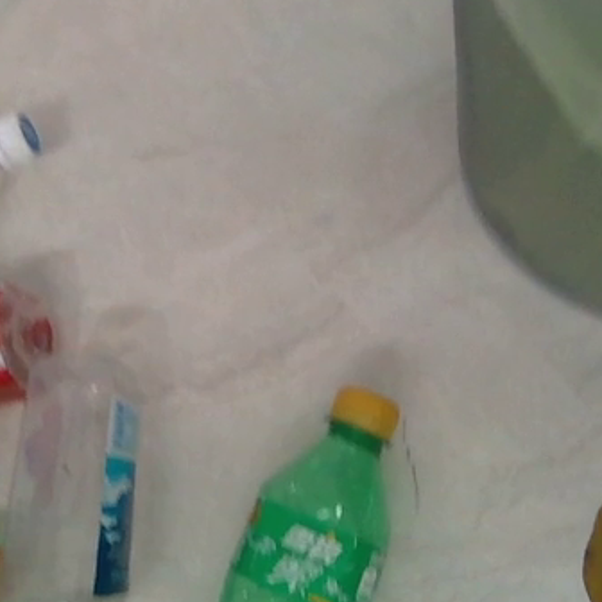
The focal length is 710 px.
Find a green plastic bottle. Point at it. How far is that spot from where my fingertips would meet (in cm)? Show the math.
Where the fingertips would meet: at (235, 545), depth ≈ 9.3 cm
Green plastic bottle: at (301, 581), depth ≈ 27.5 cm
Ahead = object depth - fingertip depth = 27.5 - 9.3 = 18.2 cm
Right of the fingertips ≈ 2.9 cm
Down from the fingertips ≈ 8.3 cm
Straight-line distance = √(ahead² + right² + down²) = √(18.2² + 2.9² + 8.3²) = 20.2 cm
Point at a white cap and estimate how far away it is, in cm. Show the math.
Position in the image: (11, 135)
Edges: (2, 117), (25, 162)
Span in the image = √((25 - 2)² + (162 - 117)²) = 51 px
Physical span ≈ 2.9 cm
Depth = focal length × physical span / span in the image = 710 × 2.9 / 51 = 40.4 cm
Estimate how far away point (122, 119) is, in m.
0.46
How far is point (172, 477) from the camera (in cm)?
36.6
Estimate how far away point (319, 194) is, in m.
0.40
